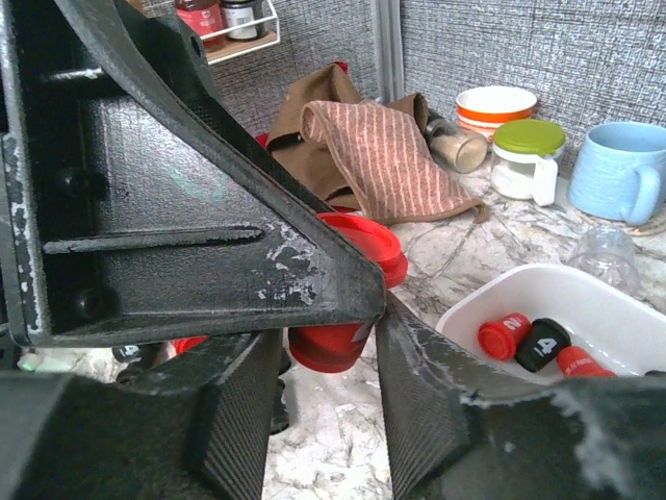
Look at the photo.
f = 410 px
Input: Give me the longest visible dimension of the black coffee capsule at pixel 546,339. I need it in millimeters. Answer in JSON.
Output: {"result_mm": 48}
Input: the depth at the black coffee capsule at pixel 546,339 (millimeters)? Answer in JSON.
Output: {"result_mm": 346}
